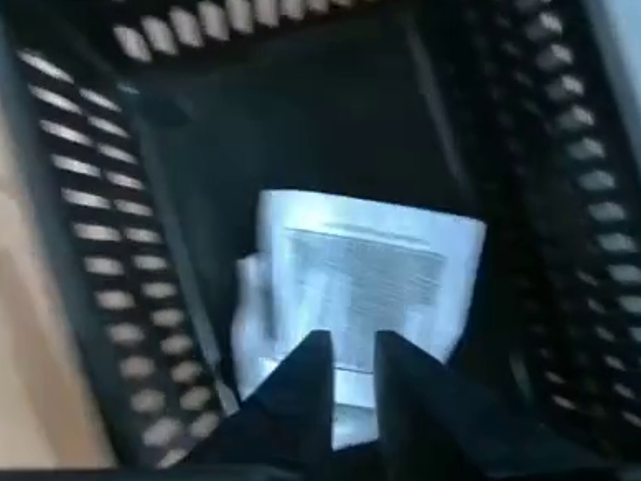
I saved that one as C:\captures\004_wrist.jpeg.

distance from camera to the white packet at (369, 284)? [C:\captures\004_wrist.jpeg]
5.6 inches.
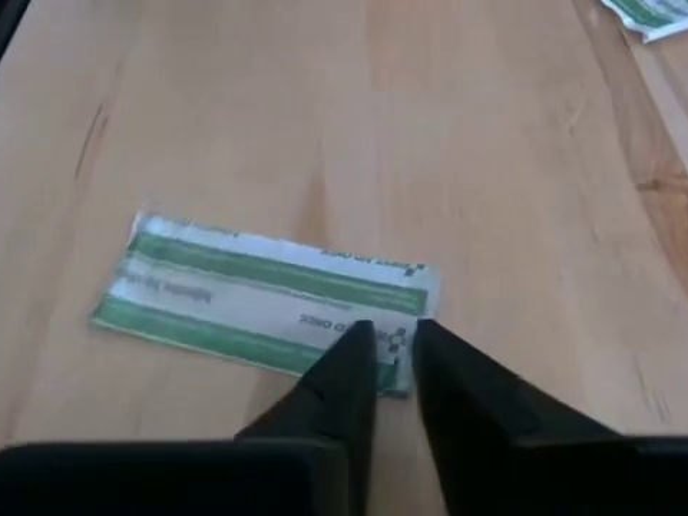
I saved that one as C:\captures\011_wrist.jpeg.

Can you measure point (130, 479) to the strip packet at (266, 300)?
Estimated: 1.9 inches.
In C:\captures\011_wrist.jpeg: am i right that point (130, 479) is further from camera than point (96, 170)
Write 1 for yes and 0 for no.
0
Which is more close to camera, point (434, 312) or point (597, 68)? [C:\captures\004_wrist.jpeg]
Point (597, 68), by the look of it.
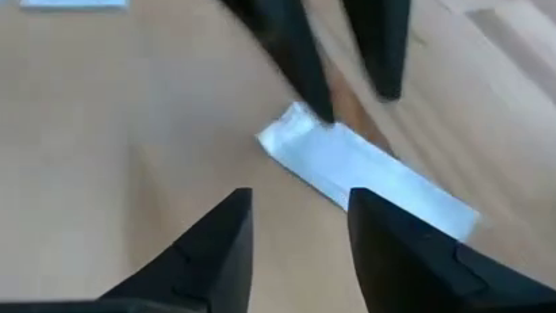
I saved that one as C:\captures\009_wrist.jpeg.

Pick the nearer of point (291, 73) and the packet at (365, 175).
Point (291, 73).
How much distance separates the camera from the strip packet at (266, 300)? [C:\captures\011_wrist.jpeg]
The strip packet at (266, 300) sits about 3.2 inches away.
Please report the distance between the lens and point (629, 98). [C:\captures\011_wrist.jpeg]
Approximately 3.9 inches.
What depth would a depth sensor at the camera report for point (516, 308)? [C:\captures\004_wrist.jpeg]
Approximately 6.0 inches.
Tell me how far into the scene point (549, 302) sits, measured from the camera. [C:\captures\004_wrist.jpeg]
Somewhere near 5.6 inches.
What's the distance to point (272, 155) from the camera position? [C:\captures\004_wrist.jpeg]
About 5.8 inches from the camera.
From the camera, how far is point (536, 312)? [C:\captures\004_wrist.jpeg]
About 5.8 inches from the camera.
